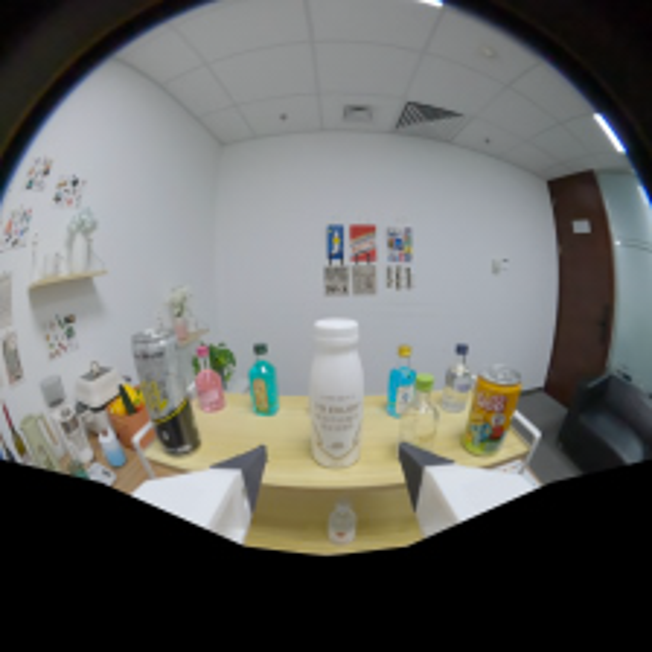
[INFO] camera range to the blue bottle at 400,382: 0.3 m
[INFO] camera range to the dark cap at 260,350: 0.3 m
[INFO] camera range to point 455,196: 1.8 m
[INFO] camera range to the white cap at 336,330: 0.2 m
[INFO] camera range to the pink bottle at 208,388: 0.3 m
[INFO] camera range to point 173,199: 1.3 m
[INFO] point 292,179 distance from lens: 1.8 m
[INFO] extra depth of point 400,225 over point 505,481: 1.8 m
